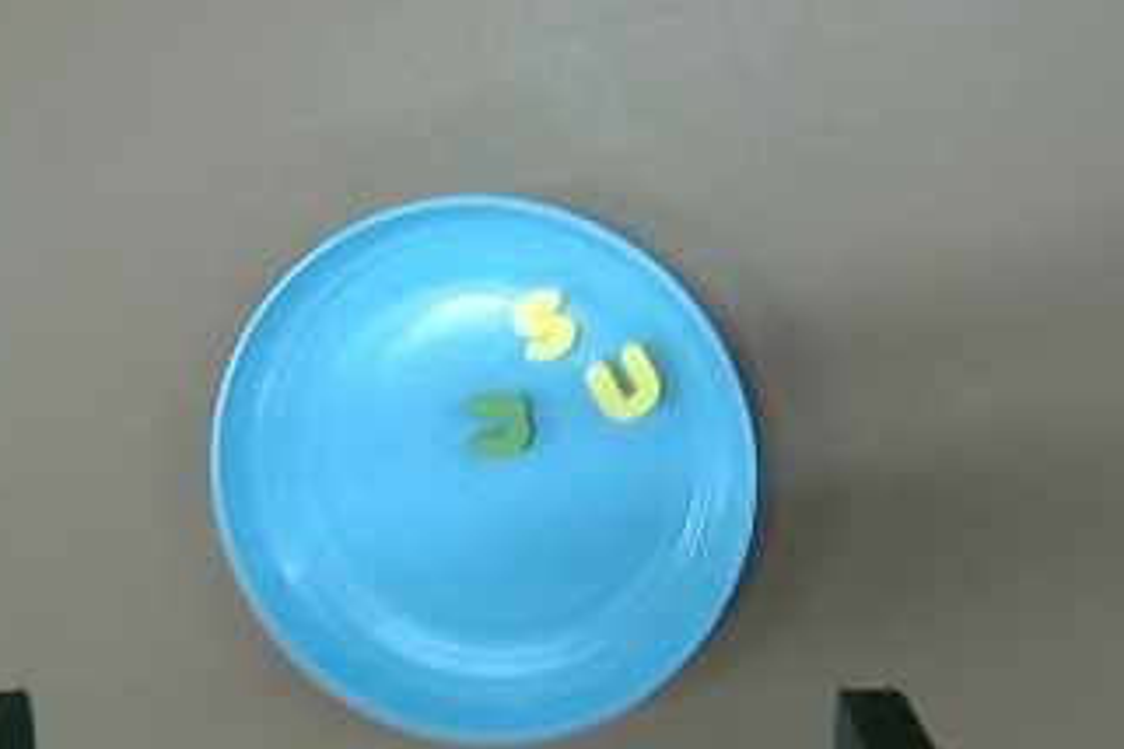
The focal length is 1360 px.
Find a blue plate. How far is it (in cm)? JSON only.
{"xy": [488, 435], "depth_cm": 50.2}
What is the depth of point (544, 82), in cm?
49.8
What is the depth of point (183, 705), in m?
0.53
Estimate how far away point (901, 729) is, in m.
0.14
